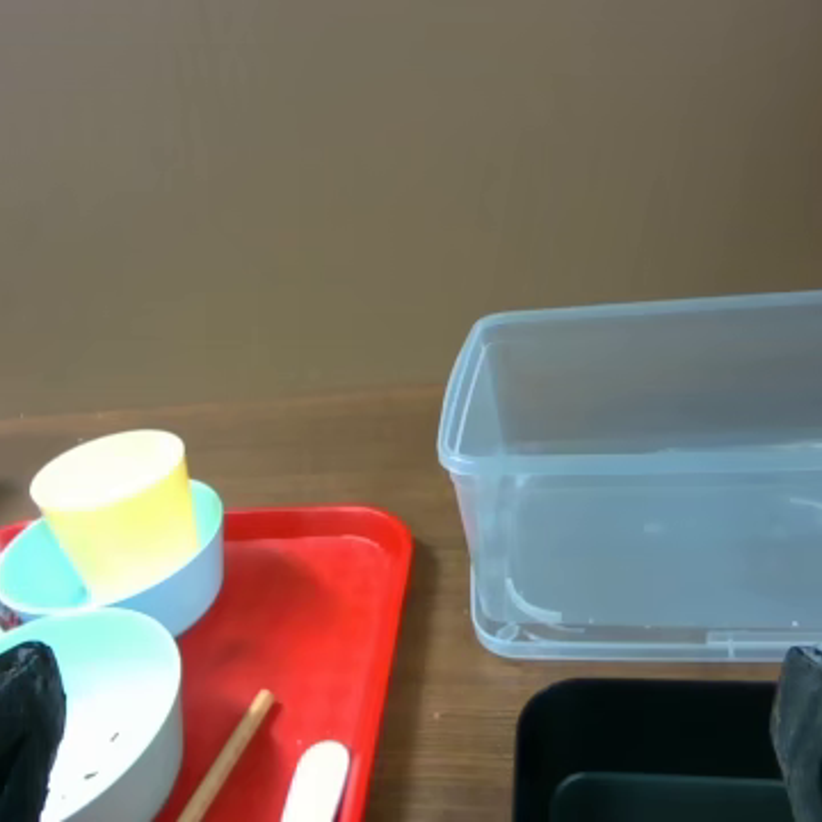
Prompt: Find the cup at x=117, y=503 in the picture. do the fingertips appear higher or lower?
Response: In the picture, the fingertips appear lower than the cup at x=117, y=503.

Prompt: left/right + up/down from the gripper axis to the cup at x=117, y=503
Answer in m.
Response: Move the gripper 0.141 m to the left and 0.112 m down.

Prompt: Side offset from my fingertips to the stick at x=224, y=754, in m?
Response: Around 0.080 m to the left.

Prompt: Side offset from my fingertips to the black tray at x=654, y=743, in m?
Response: Around 0.086 m to the right.

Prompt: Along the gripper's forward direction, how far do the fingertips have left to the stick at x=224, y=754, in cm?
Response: It's 14.4 cm.

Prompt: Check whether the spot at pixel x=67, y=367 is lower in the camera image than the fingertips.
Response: No.

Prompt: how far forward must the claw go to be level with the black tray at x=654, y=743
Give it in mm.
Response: Around 123 mm to go.

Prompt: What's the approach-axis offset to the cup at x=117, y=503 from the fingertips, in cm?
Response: Approx. 22.2 cm.

